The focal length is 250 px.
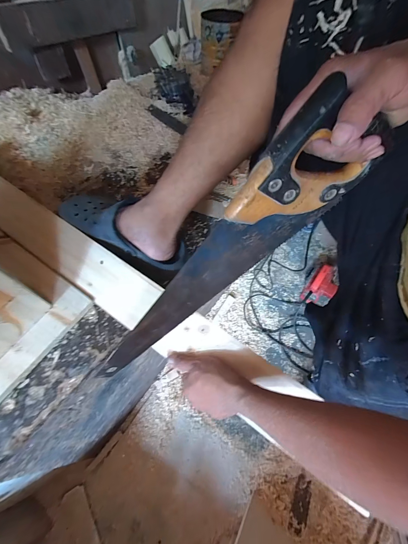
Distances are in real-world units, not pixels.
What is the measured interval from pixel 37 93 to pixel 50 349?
2.911ft

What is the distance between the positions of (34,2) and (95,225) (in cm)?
93.2

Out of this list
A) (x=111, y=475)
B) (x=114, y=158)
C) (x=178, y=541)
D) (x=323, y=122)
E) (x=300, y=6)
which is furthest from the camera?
(x=111, y=475)

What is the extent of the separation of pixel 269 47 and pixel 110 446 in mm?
1228

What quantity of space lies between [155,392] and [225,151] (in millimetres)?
1015

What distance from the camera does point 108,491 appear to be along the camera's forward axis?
0.906m

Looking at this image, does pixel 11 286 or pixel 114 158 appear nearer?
pixel 11 286

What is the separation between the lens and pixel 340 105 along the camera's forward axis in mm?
198

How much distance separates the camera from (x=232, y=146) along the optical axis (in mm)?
364

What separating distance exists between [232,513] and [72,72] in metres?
1.759

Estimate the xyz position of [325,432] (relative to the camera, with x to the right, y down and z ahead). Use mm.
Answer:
(116, 153, 242)

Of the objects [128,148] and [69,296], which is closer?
[69,296]

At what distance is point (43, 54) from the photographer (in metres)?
0.913

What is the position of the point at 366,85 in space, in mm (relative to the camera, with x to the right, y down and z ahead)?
(118, -136, 185)

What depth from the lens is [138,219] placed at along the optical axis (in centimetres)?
44.8

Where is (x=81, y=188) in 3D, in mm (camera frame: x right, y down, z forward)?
(-307, -211, 639)

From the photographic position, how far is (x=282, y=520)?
0.874 meters

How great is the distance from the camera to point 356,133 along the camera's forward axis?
197 mm

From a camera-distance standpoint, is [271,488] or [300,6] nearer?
[300,6]

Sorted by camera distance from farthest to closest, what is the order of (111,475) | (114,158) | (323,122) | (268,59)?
(111,475)
(114,158)
(268,59)
(323,122)

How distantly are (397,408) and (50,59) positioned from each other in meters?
1.450

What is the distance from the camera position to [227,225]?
0.271m

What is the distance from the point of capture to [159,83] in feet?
2.416
